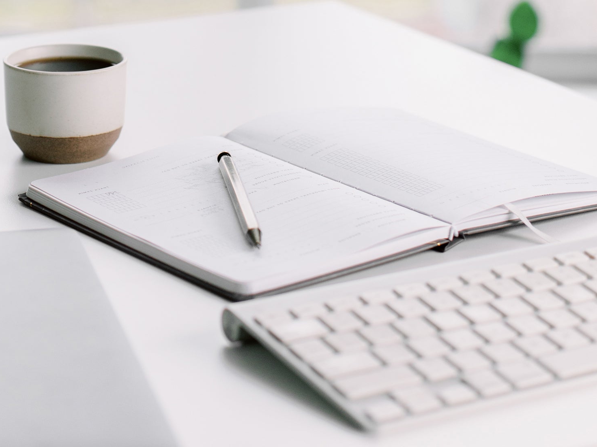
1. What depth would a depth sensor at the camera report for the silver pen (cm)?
about 70.1 centimetres
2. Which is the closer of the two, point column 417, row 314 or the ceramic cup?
point column 417, row 314
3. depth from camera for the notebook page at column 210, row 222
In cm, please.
about 69.1 centimetres
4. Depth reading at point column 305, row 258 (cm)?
about 65.0 centimetres
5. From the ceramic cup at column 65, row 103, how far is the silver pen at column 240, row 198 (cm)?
about 14.1 centimetres
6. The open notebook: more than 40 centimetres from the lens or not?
yes
